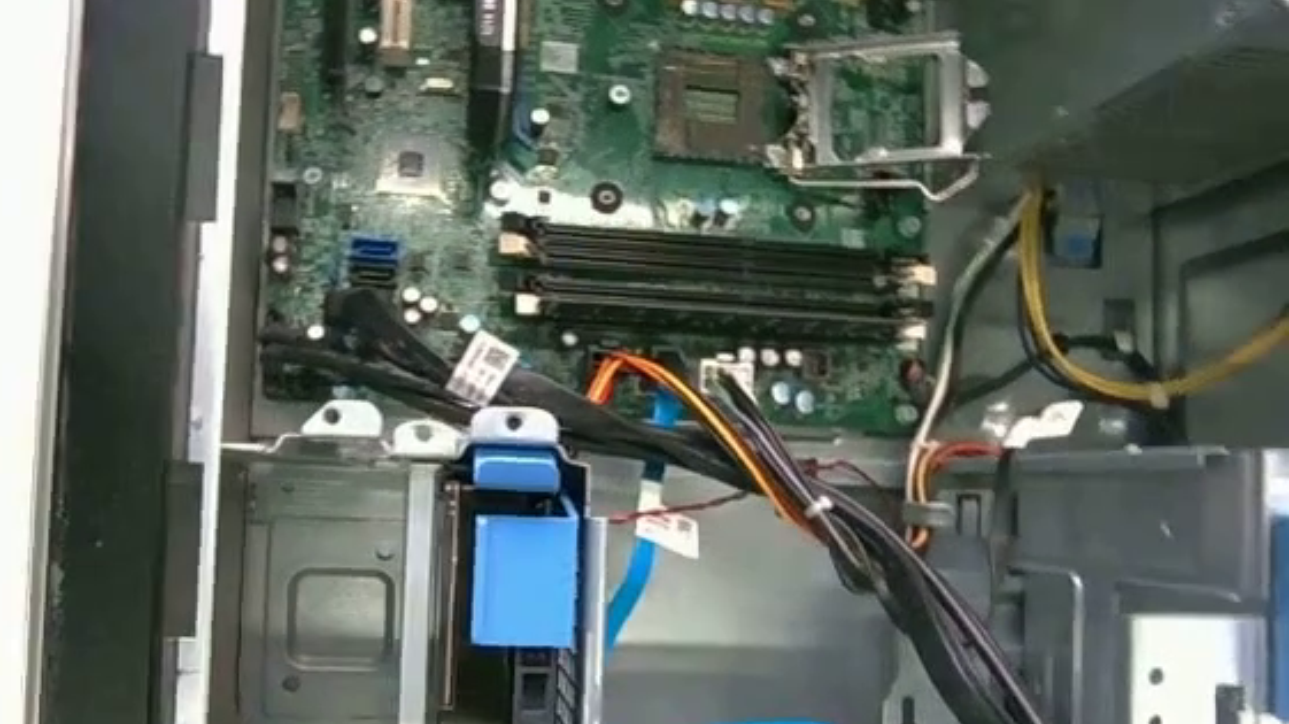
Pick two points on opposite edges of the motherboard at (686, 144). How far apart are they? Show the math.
True size ≈ 24.9 cm
Endpoints: (274, 114), (966, 165)
Size in pixels = √((966 - 274)² + (165 - 114)²) = 694 px
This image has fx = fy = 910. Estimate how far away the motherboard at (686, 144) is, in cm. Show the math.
Depth = focal length × true size / size in pixels = 910 × 24.9 / 694 = 32.6 cm
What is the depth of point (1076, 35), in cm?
28.1
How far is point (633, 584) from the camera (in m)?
0.278
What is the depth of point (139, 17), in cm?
16.3
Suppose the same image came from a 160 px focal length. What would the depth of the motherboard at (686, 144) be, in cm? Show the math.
Depth = focal length × true size / size in pixels = 160 × 24.9 / 694 = 5.7 cm
